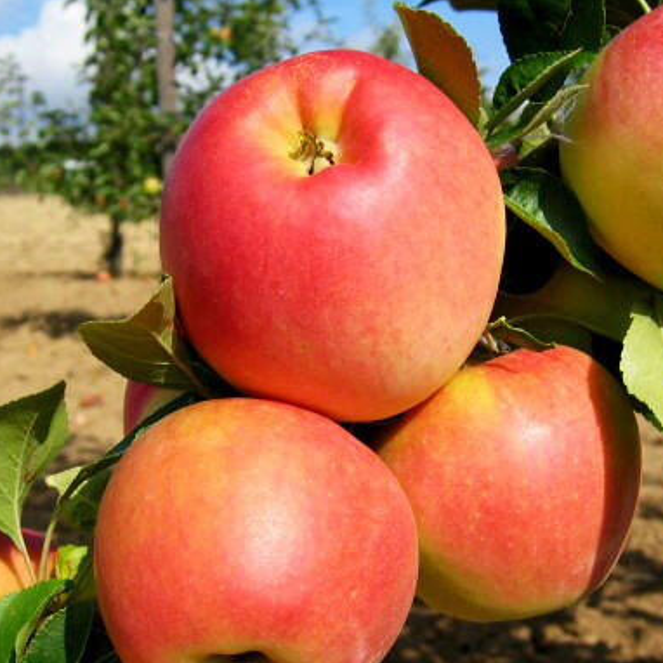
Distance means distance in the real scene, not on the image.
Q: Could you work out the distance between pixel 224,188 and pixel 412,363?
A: about 2 inches
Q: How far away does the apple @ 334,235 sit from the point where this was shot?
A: about 12 inches
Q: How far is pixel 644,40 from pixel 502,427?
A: about 4 inches
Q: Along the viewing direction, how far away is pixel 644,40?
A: about 13 inches
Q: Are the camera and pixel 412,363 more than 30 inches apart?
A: nope
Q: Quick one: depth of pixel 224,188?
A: about 12 inches
